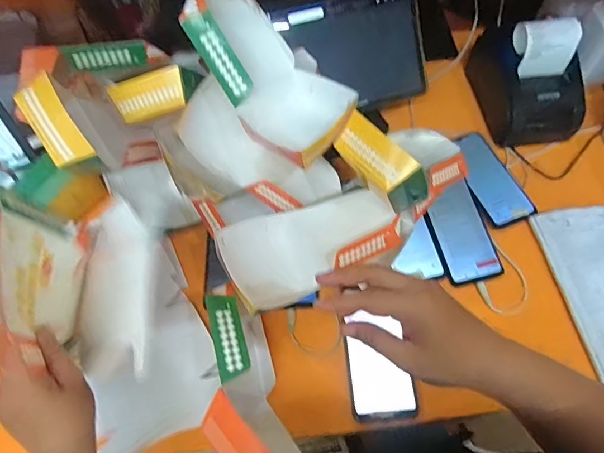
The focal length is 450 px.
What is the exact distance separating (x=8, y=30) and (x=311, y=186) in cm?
67.4

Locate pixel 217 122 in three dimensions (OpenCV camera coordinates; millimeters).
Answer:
(-109, -133, 587)

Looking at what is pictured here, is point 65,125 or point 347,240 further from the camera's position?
point 347,240

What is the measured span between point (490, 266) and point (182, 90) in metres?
0.474

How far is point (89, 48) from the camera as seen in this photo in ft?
2.003

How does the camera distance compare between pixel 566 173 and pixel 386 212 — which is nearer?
pixel 386 212

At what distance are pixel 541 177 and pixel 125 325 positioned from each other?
63.7 centimetres

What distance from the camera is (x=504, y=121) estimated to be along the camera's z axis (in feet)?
2.274

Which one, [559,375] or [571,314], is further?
[571,314]

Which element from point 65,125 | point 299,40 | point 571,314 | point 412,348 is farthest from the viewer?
point 299,40

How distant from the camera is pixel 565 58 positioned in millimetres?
669

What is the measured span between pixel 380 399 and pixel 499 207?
1.072ft

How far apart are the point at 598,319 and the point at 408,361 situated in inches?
14.80

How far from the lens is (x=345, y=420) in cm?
52.8

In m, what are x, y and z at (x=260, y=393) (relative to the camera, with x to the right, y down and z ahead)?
(-0.052, 0.206, 0.546)

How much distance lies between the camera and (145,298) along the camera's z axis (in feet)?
1.915

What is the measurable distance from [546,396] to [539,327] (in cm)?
29.4

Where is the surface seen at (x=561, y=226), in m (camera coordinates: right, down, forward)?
(0.364, 0.001, 0.629)

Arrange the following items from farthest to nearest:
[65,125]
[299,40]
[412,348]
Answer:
1. [299,40]
2. [65,125]
3. [412,348]

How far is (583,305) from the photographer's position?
1.902ft

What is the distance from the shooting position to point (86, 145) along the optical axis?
1.689ft

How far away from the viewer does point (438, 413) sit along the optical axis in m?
0.523

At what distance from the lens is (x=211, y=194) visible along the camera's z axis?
592mm
